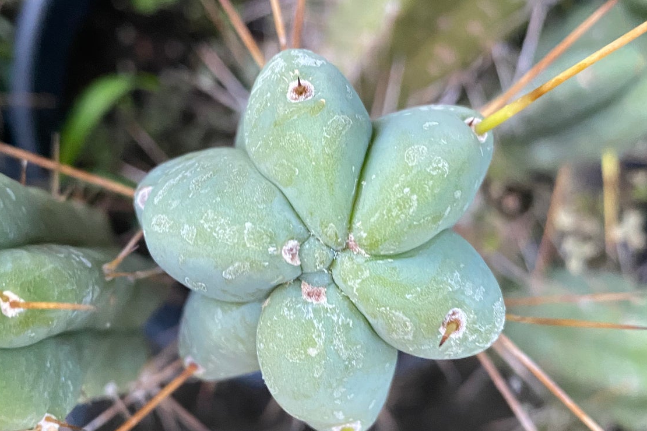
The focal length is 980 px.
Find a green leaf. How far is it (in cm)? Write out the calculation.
Position in the image: (96, 109)
Edges: (60, 147), (149, 76)
Apparent span = sqrt((149 - 60)^2 + (147 - 76)^2) = 114 px
True span: about 4.3 cm
Distance from the camera = focal length * true span / apparent span = 980 * 4.3 / 114 = 37.0 cm
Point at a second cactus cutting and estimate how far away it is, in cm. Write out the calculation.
Position in the image: (324, 244)
Edges: (243, 116), (395, 365)
Apparent span = sqrt((395 - 243)^2 + (365 - 116)^2) = 292 px
True span: about 5.5 cm
Distance from the camera = focal length * true span / apparent span = 980 * 5.5 / 292 = 18.5 cm
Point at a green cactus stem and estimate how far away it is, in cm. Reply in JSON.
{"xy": [601, 101], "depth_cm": 29.6}
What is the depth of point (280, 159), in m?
0.18
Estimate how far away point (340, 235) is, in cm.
18.4
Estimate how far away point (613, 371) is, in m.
0.34
